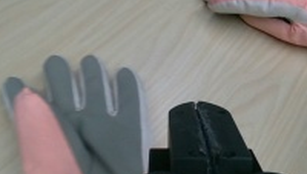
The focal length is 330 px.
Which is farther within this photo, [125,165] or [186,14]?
[186,14]

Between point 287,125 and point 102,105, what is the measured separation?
176 millimetres

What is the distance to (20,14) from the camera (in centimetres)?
37.0

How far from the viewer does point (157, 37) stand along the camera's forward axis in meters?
0.36

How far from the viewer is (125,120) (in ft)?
0.89

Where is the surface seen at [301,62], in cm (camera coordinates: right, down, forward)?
(16.1, -2.7, 35.8)

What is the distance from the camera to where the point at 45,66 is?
0.30m

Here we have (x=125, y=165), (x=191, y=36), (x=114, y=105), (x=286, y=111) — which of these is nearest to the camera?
(x=125, y=165)

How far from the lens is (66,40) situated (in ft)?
1.16

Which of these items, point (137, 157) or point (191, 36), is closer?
point (137, 157)

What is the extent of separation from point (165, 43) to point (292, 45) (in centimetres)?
14.4

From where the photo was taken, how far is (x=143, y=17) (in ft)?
1.24

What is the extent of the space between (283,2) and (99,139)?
227mm

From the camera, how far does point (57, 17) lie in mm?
371

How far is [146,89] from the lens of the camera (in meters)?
0.33

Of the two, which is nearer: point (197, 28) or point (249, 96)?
point (249, 96)

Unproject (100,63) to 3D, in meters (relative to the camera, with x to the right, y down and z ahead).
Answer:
(-0.048, -0.020, 0.306)

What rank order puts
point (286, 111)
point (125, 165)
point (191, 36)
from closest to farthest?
point (125, 165) → point (286, 111) → point (191, 36)

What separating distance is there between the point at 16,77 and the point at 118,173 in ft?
0.45

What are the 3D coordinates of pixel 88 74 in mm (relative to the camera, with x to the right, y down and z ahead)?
(-57, -10, 298)

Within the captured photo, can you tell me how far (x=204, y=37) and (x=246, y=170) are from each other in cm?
30.4

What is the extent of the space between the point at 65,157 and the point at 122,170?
0.134 ft

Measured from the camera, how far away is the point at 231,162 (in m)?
0.07
